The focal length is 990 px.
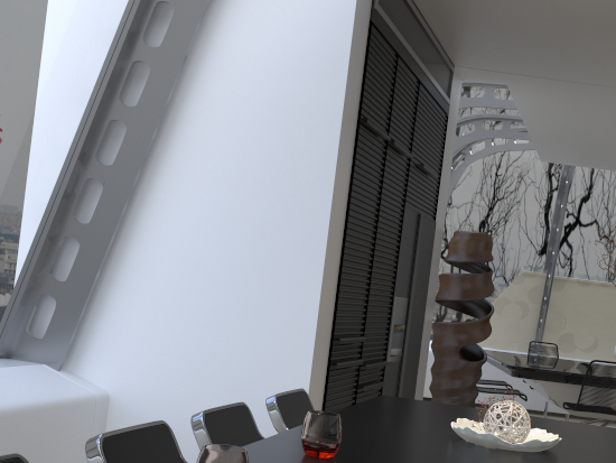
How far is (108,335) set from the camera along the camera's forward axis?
191 inches

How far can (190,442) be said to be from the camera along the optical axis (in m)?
4.67

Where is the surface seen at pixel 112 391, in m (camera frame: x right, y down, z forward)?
(-0.93, 0.77, 4.81)

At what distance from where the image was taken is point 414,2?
566 cm

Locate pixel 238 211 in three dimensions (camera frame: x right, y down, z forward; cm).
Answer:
(-32, -9, 470)

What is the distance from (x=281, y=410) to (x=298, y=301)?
42.4 inches

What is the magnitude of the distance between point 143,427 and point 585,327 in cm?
1052

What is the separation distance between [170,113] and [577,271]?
846cm

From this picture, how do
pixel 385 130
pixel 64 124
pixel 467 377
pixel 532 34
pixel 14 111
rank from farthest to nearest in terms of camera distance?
1. pixel 467 377
2. pixel 532 34
3. pixel 385 130
4. pixel 64 124
5. pixel 14 111

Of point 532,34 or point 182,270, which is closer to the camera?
point 182,270

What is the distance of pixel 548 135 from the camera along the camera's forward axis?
9.13 m

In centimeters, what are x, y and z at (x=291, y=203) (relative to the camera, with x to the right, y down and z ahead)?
(-7, -13, 462)

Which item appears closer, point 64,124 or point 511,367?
point 64,124

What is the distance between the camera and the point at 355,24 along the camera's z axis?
4633 millimetres

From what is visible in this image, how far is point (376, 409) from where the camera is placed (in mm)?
3438

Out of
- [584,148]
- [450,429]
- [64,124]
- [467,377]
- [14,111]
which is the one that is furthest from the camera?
[584,148]

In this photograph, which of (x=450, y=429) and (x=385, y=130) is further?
(x=385, y=130)

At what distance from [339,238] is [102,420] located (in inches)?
55.7

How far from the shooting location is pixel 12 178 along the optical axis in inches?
176

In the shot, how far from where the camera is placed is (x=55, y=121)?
4581 mm

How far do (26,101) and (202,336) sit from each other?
1.28 meters

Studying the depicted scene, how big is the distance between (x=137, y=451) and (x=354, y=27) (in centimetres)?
268

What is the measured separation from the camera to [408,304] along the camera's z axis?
6.33 m
